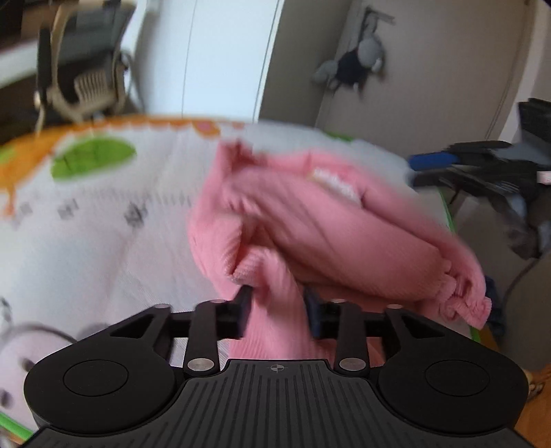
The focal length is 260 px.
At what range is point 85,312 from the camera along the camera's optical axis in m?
0.172

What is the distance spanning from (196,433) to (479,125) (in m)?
1.337

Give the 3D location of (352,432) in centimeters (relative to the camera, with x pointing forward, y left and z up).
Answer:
(3.9, -1.5, -4.1)

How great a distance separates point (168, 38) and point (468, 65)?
131.6cm

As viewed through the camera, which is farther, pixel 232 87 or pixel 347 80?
pixel 347 80

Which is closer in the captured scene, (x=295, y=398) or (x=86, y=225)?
(x=295, y=398)

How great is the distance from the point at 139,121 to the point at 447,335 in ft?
1.843

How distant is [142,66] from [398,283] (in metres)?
1.378

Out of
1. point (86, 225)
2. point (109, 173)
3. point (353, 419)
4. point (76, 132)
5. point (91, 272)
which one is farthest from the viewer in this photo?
point (76, 132)

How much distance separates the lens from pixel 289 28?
2.197 ft

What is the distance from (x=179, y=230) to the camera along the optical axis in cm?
26.9

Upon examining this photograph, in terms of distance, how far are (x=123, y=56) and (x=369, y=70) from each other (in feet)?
3.978

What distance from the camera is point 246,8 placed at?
0.619 metres

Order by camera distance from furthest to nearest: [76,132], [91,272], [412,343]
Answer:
[76,132] > [91,272] > [412,343]

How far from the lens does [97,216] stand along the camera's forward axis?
255 millimetres

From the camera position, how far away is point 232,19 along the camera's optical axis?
0.663m

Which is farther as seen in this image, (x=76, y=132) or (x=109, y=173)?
(x=76, y=132)

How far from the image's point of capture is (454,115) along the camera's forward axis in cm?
88.7

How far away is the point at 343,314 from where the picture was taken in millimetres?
94

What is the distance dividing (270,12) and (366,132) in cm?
73.3

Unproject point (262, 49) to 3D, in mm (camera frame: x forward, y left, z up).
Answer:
(687, 50, 571)

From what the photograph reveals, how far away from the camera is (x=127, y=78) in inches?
41.42

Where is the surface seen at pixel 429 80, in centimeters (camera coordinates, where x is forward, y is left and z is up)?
(86.1, -66.5, 65.1)
